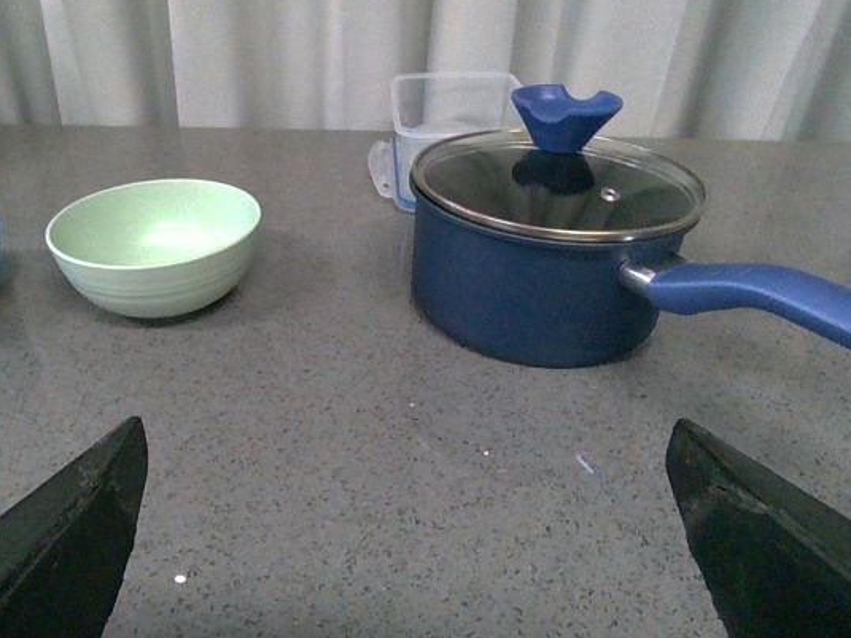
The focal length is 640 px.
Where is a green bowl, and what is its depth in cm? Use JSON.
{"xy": [148, 248], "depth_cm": 46.5}
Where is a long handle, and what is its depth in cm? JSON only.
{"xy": [683, 285], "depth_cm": 29.4}
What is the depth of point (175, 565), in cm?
25.4
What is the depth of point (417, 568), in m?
0.252
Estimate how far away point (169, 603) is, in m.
0.240
